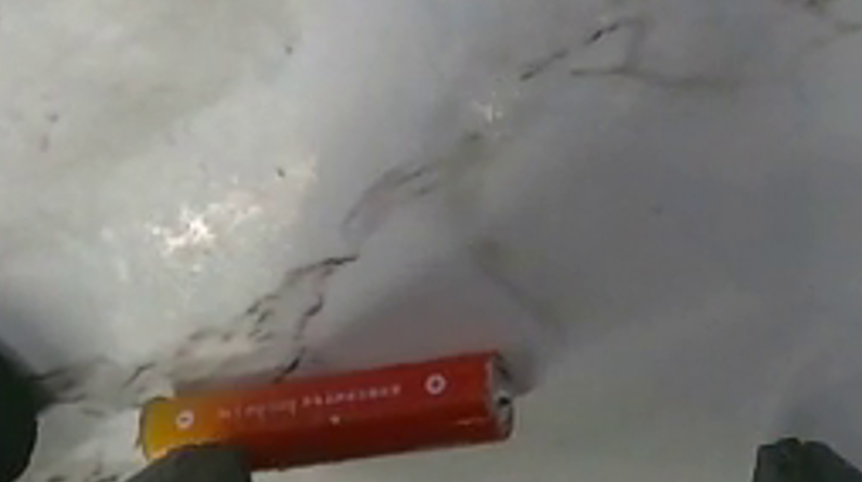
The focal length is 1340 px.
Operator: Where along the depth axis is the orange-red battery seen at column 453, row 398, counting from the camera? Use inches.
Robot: 5.8 in, roughly.
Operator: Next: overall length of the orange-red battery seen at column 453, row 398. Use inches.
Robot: I'd say 1.8 in.
